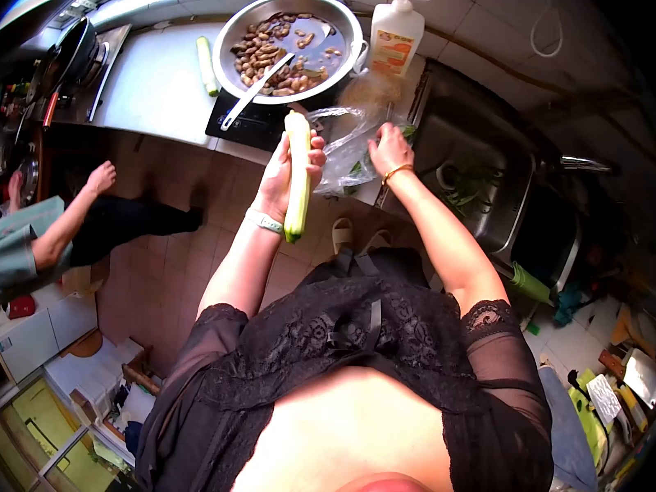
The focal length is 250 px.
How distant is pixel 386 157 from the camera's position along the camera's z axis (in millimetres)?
446

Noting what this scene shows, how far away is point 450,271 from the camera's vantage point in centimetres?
33.8

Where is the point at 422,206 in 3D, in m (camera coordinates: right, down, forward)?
(0.157, -0.066, 0.393)

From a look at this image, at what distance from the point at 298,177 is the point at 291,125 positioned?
0.313 feet

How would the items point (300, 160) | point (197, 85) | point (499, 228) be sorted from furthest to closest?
point (499, 228) > point (197, 85) > point (300, 160)

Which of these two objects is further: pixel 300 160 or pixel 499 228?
pixel 499 228

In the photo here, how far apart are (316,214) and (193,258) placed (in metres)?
0.930

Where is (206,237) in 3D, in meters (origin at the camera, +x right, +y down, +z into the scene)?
(-0.780, -0.065, 1.497)

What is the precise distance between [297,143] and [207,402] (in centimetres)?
36.8

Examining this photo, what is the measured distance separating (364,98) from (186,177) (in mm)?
1243

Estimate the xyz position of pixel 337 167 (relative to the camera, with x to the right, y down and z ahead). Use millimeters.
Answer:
(24, -188, 586)

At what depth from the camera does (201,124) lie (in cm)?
55.7

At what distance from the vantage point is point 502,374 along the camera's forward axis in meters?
0.184

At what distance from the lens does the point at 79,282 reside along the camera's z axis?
1.305 meters

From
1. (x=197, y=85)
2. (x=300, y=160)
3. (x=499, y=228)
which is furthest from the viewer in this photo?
(x=499, y=228)

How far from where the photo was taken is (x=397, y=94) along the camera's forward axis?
0.495 meters

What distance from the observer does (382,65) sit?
47.7 cm

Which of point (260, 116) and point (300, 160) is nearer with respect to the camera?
point (300, 160)

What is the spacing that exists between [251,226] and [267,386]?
250mm

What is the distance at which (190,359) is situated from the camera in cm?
23.9

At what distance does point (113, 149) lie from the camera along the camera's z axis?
1.079 m

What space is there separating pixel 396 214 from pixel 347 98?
304mm
